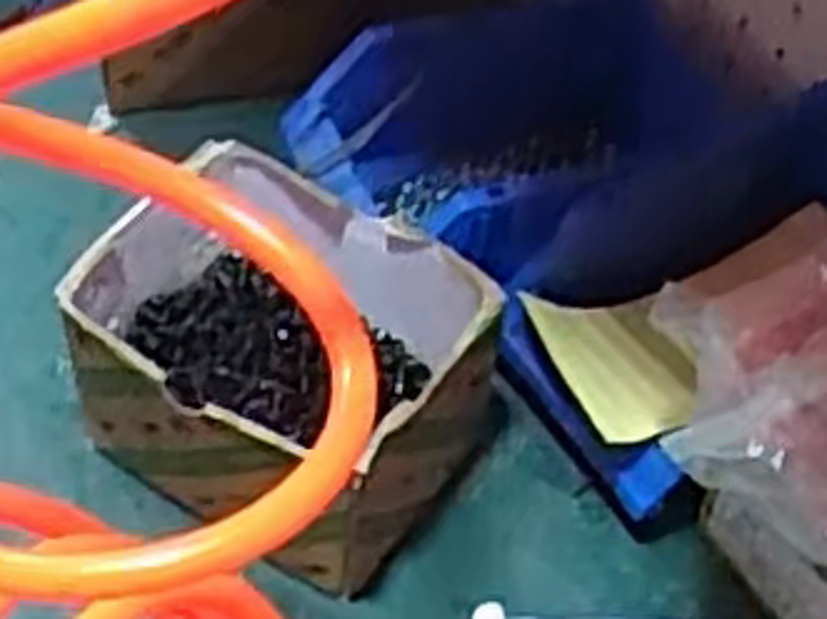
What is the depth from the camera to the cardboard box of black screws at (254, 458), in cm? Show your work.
Edges: (91, 243), (463, 473)
Actual size parallel to the image plane ≈ 17.6 cm
Size in the image = √((463 − 91)² + (473 − 243)²) = 437 px
Focal length ≈ 1530 px
Depth = focal length × actual size / size in the image = 1530 × 17.6 / 437 = 61.6 cm
